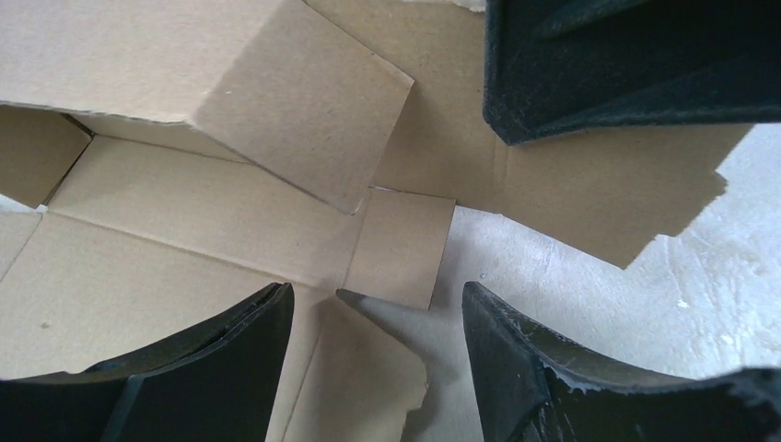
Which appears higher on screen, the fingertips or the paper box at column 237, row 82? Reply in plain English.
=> The paper box at column 237, row 82 is higher in the image.
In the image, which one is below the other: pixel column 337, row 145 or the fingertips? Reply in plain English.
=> In the image, the fingertips are below pixel column 337, row 145.
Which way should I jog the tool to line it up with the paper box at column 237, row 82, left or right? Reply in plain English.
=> Left, that's it.
